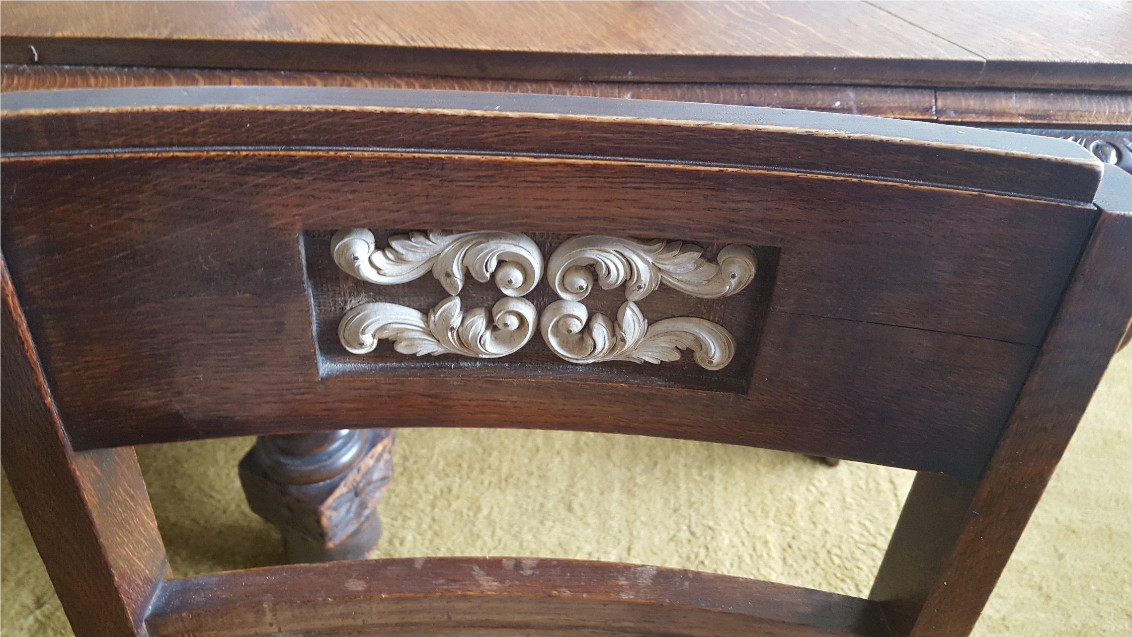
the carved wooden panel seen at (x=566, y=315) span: 17 centimeters
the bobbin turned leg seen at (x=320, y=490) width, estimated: 11 centimeters
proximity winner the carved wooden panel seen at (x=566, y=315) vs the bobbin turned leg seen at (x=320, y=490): the carved wooden panel
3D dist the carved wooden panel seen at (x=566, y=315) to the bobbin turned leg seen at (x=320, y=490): 51 centimeters
